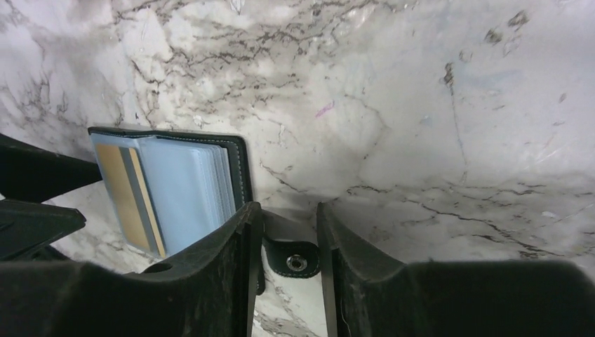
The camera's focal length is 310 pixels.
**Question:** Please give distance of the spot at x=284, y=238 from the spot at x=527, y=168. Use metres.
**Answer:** 0.117 metres

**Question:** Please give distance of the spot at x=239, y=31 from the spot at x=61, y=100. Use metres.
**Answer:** 0.209 metres

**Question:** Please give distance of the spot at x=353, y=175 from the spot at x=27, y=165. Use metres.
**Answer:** 0.251 metres

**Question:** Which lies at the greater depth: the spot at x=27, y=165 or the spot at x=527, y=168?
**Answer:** the spot at x=27, y=165

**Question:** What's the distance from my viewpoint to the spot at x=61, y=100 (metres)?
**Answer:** 0.257 metres

